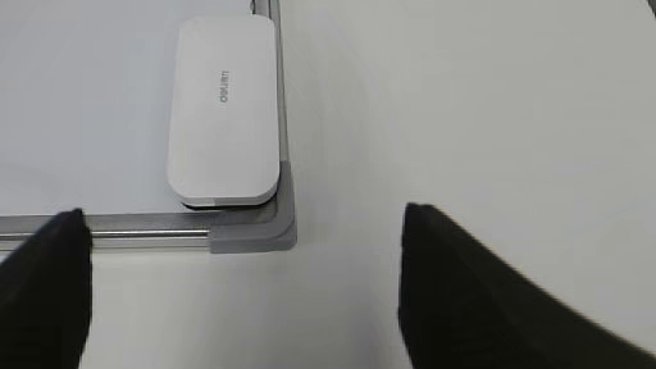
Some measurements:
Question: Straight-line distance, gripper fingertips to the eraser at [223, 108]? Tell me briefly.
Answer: The eraser at [223, 108] sits 23.5 cm from the gripper's fingertips.

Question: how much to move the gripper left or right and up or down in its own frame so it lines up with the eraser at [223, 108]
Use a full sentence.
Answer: It's 0.7 cm to the left and 6.8 cm down in the gripper's frame.

